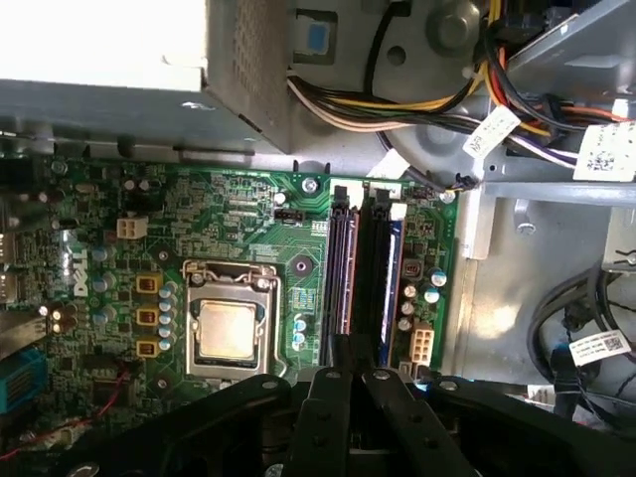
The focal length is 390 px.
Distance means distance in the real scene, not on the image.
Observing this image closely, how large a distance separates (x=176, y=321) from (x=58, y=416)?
0.10 m

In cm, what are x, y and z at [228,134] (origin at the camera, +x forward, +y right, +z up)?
(13.2, -3.0, 3.6)

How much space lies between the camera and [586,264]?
0.748 ft

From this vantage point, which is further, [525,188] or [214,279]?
[214,279]

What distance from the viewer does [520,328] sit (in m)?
0.23

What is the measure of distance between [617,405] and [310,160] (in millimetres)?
230

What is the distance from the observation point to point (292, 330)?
0.718 feet

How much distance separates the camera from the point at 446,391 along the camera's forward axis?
0.354ft

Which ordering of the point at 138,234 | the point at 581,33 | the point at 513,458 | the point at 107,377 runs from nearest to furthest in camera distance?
the point at 513,458 → the point at 581,33 → the point at 138,234 → the point at 107,377

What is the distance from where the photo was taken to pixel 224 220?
0.687ft

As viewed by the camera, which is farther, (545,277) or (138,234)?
(545,277)

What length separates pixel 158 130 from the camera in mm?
135

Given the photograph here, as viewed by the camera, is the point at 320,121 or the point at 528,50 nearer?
the point at 528,50

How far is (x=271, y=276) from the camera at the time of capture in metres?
0.21

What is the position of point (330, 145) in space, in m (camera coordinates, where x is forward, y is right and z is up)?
(0.212, 0.006, 0.052)

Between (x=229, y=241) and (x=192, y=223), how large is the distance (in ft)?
0.07

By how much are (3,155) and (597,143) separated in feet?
0.82

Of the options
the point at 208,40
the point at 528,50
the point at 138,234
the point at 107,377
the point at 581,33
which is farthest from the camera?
the point at 107,377

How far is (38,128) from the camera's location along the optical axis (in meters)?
0.17

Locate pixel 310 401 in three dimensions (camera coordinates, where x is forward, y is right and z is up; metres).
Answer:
(0.098, -0.002, -0.040)

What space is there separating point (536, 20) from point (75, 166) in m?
0.22

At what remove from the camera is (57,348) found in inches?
8.74

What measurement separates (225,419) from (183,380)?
5.83 inches
